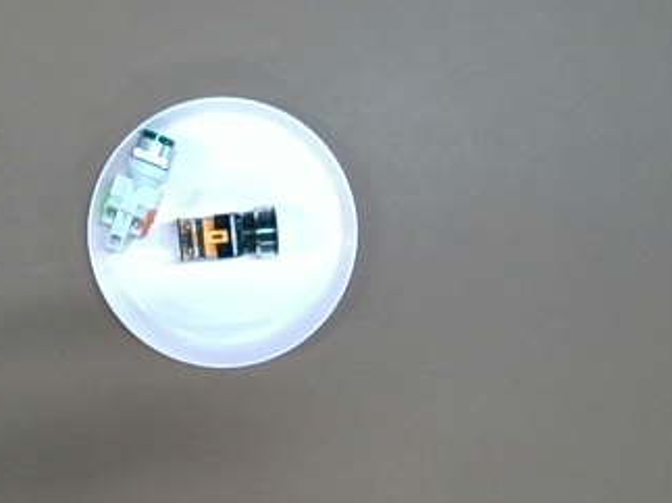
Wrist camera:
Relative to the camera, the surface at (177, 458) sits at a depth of 23 inches.
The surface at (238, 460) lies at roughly 23 inches from the camera.
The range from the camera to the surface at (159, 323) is 22 inches.
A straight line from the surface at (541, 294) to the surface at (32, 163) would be 15 inches long.
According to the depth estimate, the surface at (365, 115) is 23 inches from the camera.
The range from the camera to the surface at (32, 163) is 22 inches.
